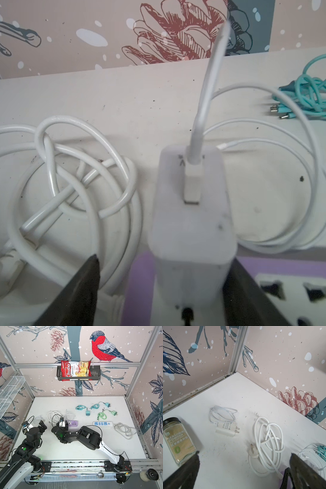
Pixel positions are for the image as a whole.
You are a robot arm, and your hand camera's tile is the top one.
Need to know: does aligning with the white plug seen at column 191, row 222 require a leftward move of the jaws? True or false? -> false
